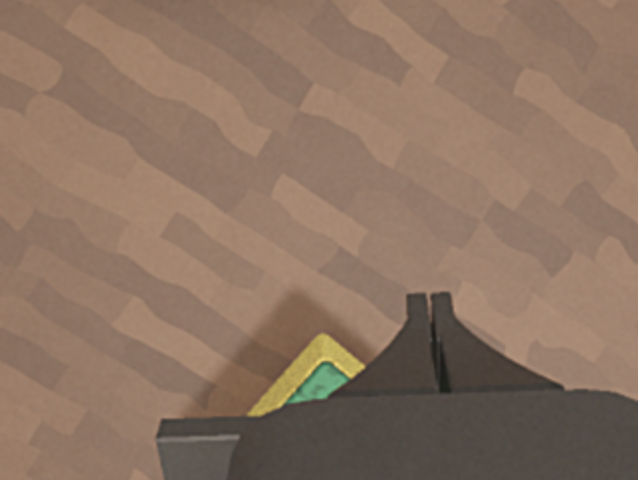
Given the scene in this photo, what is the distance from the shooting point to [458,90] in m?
0.322

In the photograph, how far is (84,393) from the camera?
1.106ft

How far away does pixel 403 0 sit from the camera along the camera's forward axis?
316 mm

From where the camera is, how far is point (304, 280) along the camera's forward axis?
1.090 ft

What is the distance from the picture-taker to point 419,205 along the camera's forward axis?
1.078 ft

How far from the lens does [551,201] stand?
33.0 centimetres

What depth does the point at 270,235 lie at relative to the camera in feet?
1.079

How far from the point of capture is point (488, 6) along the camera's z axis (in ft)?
1.039

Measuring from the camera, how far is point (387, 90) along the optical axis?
12.63 inches
